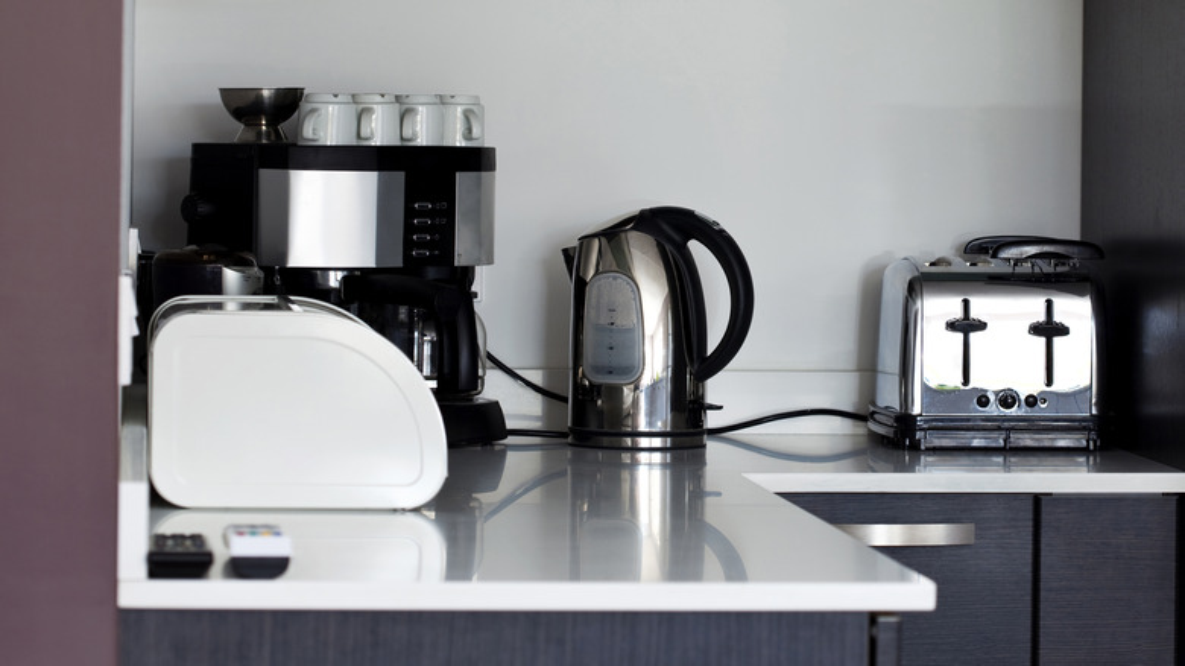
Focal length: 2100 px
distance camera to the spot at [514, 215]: 237 cm
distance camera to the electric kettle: 214 cm
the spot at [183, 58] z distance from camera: 233 cm
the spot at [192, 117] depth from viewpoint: 233 cm
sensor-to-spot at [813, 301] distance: 241 cm
